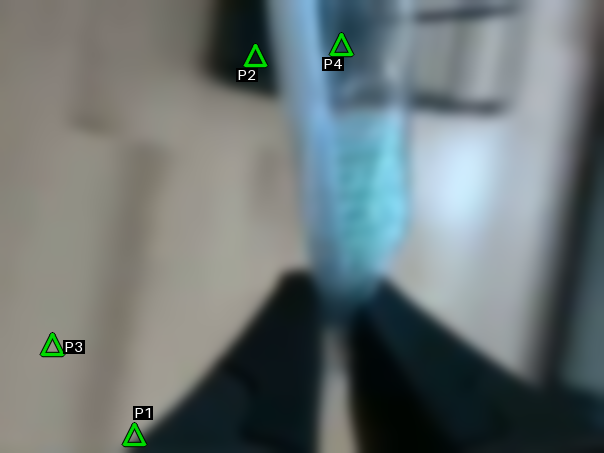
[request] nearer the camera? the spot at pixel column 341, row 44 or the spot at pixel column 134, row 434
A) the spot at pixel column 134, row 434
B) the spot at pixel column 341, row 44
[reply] B) the spot at pixel column 341, row 44
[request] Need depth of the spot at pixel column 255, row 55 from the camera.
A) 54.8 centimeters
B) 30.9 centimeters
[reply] B) 30.9 centimeters
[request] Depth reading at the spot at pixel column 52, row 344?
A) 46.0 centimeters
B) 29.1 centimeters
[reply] B) 29.1 centimeters
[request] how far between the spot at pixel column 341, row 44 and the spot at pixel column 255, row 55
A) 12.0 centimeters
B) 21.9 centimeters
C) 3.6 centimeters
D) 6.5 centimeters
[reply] B) 21.9 centimeters
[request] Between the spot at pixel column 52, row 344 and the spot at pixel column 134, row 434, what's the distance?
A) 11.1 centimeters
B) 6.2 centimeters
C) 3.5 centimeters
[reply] B) 6.2 centimeters
